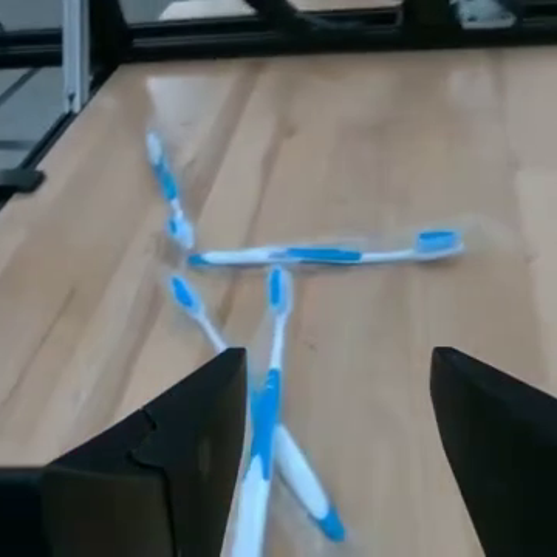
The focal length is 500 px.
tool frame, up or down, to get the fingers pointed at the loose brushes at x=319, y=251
down
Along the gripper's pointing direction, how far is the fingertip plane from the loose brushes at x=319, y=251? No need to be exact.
about 23 cm
